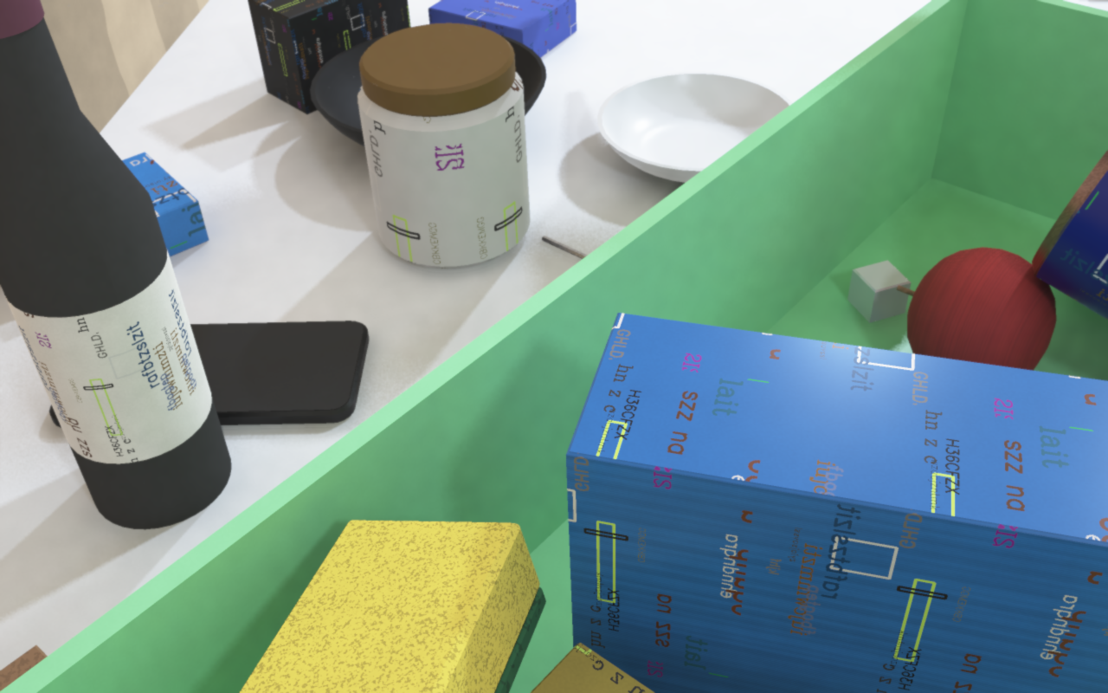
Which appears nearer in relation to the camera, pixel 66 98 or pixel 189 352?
pixel 66 98

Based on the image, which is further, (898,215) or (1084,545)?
(898,215)

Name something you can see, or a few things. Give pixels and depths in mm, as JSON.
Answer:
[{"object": "cube", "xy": [878, 291], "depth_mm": 557}, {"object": "jar", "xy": [445, 144], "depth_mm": 566}]

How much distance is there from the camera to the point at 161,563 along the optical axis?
471 millimetres

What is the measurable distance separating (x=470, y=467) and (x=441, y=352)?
0.17 metres

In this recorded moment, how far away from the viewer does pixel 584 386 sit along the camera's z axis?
44.4 cm

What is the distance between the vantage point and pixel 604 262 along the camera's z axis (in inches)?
16.46

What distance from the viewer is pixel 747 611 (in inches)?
12.25

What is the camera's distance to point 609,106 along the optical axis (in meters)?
0.71

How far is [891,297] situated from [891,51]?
0.12 meters

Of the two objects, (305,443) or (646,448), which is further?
(305,443)

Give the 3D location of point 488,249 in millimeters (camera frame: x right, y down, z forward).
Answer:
(-35, -52, 613)

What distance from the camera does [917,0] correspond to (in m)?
0.87

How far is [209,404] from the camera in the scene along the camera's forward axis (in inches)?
19.00

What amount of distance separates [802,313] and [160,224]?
348 mm

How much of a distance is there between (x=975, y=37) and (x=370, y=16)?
0.38 metres

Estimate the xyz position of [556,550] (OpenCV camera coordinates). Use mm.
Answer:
(1, 83, 465)

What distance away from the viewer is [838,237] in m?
0.59
